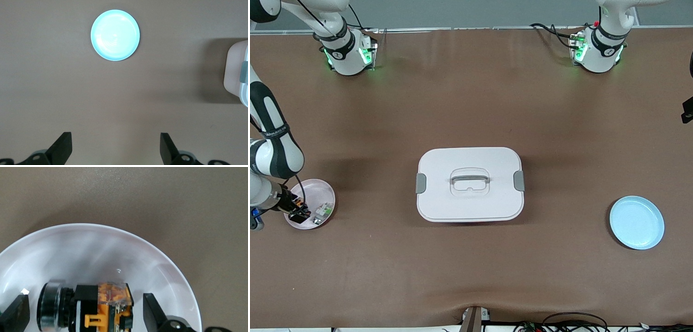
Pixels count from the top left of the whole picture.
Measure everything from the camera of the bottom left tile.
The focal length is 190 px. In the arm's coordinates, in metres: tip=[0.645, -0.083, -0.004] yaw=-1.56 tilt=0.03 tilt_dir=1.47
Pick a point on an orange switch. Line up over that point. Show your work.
Orange switch: pixel (87, 312)
Spot straight below the gripper: (85, 297)
Error right in the picture ≈ 0.004 m
Error up in the picture ≈ 0.003 m
Picture right, in the arm's axes = (cos(yaw), sin(yaw)) = (cos(-1.56), sin(-1.56)) = (0.011, -1.000)
Picture up, in the arm's axes = (-sin(yaw), cos(yaw)) = (1.000, 0.011)
Move = error right × picture right + error up × picture up = 0.004 × (0.011, -1.000) + 0.003 × (1.000, 0.011) = (0.003, -0.004) m
Goal = tip + move = (0.645, -0.083) + (0.003, -0.004) = (0.648, -0.087) m
Length of the move = √(0.003² + (-0.004)²) = 0.005 m
Lined up to begin with (within 0.02 m)? 0.005 < 0.02, so yes
